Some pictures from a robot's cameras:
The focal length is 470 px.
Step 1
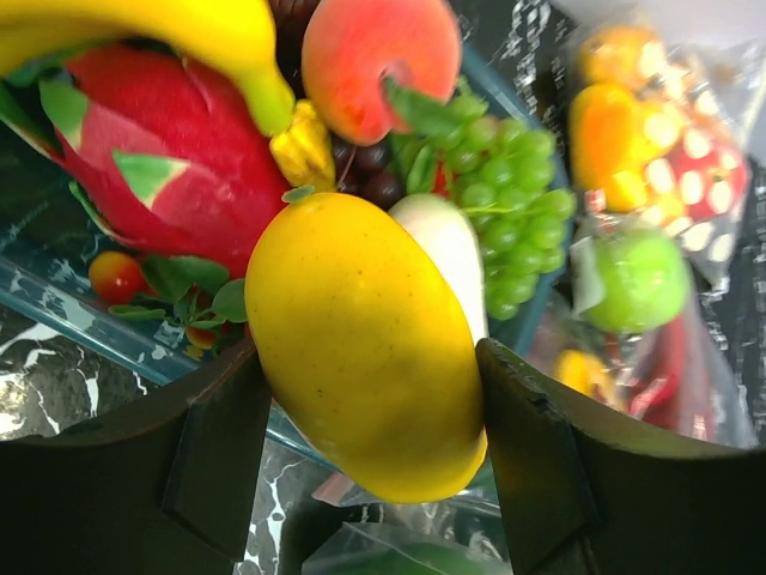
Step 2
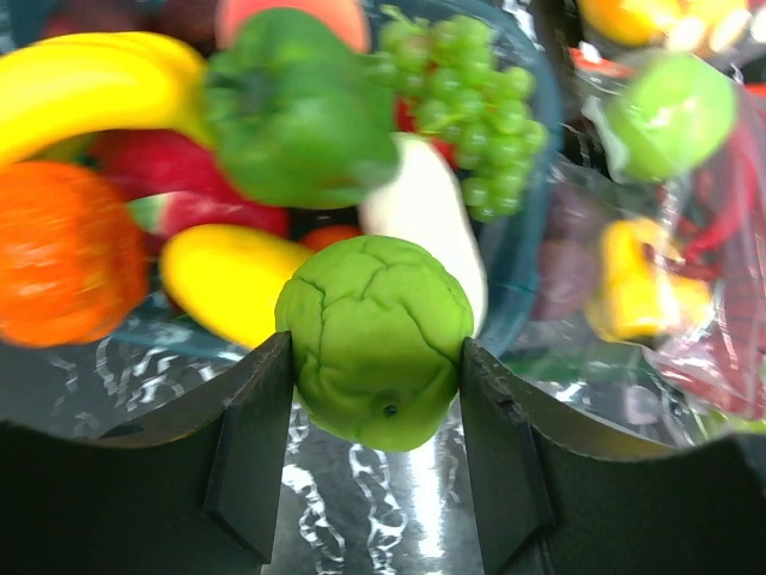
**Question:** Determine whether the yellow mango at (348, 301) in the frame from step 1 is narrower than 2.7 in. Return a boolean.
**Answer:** True

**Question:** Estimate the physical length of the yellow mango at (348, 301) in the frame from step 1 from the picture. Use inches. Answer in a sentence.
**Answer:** The physical length of the yellow mango at (348, 301) in the frame from step 1 comes to roughly 3.5 in.

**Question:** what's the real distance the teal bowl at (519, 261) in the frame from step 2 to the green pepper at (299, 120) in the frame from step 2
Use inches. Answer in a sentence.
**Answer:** The Euclidean distance from the teal bowl at (519, 261) in the frame from step 2 to the green pepper at (299, 120) in the frame from step 2 measures 6.3 in.

